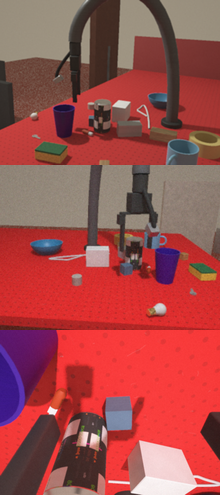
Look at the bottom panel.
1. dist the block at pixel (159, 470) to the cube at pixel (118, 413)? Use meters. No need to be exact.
0.12
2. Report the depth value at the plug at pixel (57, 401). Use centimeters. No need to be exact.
20
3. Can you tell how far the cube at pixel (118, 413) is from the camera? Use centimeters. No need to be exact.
19
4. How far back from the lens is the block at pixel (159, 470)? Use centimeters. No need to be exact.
23
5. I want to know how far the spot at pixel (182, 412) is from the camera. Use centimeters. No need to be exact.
23
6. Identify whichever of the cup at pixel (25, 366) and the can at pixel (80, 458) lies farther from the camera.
can
